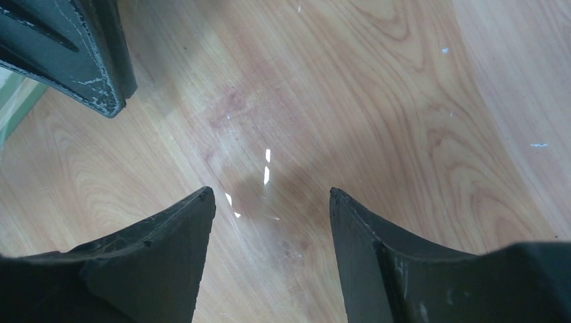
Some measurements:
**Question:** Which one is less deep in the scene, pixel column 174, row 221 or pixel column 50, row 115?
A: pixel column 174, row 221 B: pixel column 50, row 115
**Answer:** A: pixel column 174, row 221

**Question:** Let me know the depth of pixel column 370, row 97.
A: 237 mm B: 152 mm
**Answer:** B: 152 mm

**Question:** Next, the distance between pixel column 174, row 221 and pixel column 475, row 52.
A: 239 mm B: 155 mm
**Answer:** B: 155 mm

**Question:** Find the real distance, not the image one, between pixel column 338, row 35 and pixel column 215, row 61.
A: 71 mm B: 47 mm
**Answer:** A: 71 mm

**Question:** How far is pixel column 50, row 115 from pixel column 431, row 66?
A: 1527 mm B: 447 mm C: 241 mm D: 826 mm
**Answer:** C: 241 mm

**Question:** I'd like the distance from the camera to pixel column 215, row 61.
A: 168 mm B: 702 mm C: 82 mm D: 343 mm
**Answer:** A: 168 mm

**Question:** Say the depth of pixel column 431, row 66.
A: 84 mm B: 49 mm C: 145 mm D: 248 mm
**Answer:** C: 145 mm

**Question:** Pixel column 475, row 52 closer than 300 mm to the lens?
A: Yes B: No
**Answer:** A: Yes

